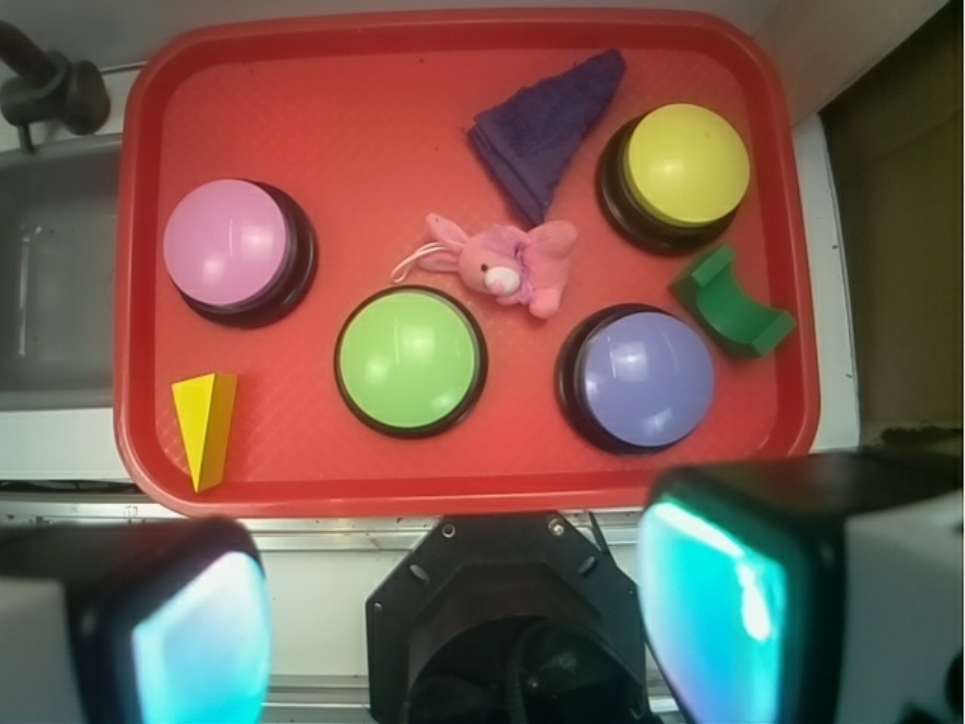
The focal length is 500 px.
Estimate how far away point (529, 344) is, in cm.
30.1
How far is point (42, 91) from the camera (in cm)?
28.2
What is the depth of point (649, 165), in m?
0.269
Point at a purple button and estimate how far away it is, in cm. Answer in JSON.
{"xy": [226, 234], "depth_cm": 27.7}
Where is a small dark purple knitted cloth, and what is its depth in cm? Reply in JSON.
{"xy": [528, 136], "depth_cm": 29.1}
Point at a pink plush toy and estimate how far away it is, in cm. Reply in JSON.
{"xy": [517, 264], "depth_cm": 27.8}
